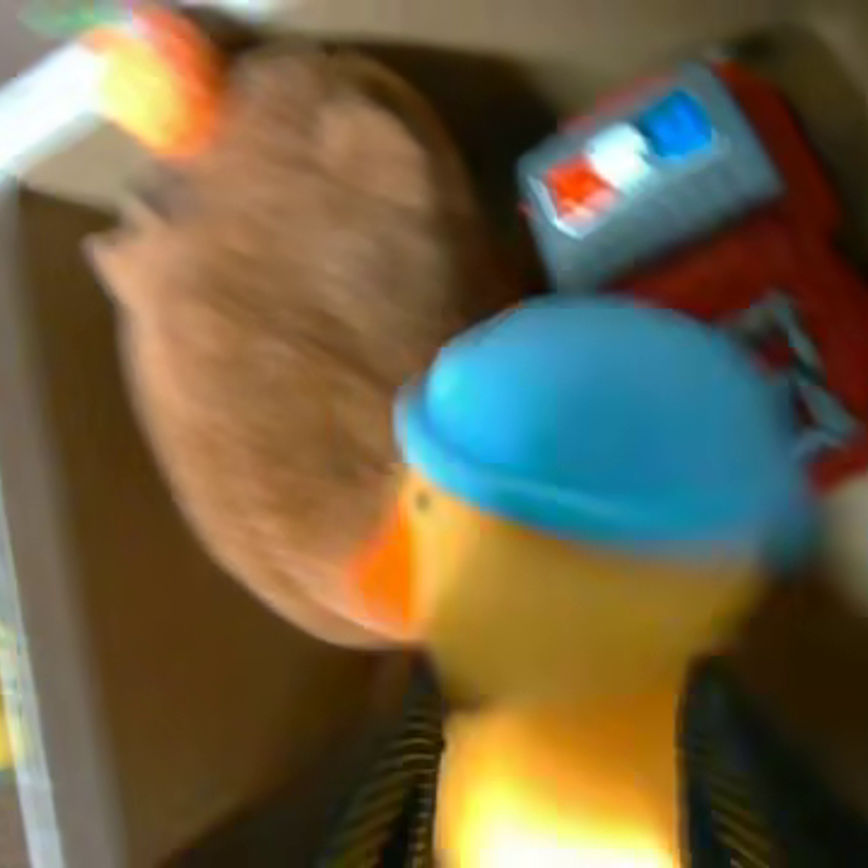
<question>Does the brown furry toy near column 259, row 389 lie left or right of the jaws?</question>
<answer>Left.</answer>
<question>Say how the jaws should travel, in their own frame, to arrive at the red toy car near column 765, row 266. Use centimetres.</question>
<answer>3.4 centimeters right / 4.4 centimeters up / 5.1 centimeters forward.</answer>
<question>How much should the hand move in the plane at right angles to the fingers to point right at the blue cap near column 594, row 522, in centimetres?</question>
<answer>0.5 centimeters right / 2.4 centimeters up.</answer>
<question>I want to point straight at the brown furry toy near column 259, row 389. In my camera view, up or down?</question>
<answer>Up.</answer>
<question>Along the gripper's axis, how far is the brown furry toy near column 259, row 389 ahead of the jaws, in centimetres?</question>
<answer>4.3 centimeters.</answer>
